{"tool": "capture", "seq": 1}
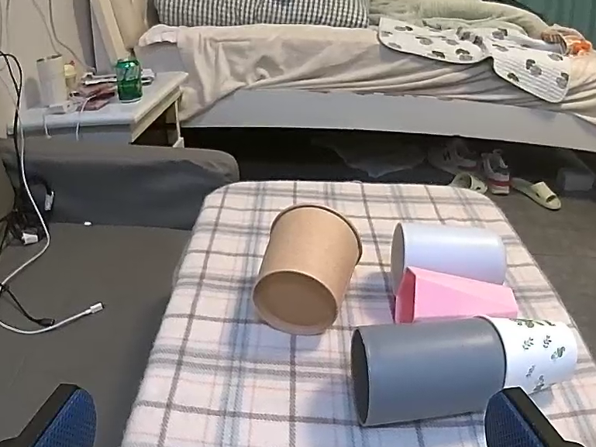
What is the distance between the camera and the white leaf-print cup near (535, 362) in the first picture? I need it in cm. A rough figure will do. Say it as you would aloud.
thirty-one centimetres
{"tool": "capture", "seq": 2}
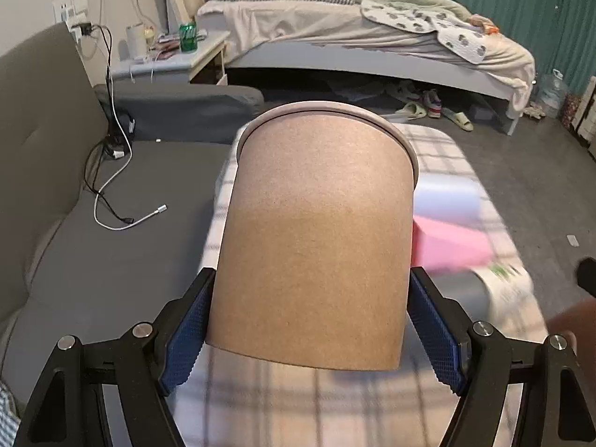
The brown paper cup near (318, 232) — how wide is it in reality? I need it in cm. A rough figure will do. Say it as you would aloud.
seven centimetres
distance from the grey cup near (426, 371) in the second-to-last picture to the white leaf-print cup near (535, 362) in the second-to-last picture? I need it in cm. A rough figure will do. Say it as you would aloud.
nine centimetres
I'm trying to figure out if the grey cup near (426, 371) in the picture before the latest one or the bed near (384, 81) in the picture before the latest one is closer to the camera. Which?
the grey cup
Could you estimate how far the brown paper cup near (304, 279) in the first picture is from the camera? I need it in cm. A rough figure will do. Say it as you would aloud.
thirty-seven centimetres
